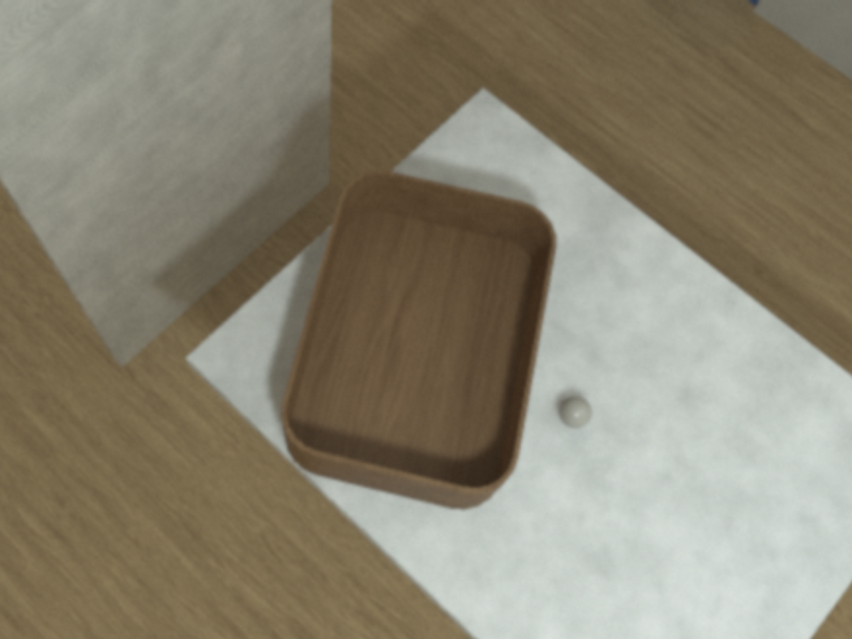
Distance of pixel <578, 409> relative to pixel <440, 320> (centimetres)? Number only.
20.3
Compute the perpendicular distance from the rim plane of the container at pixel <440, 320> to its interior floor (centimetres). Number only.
9.3
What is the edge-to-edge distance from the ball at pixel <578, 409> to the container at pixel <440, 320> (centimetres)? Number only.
5.0
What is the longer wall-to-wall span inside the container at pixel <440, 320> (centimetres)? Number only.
35.9
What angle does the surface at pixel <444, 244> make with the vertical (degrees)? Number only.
90
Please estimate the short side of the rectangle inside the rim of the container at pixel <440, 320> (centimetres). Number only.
25.7
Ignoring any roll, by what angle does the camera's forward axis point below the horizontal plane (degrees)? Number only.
67
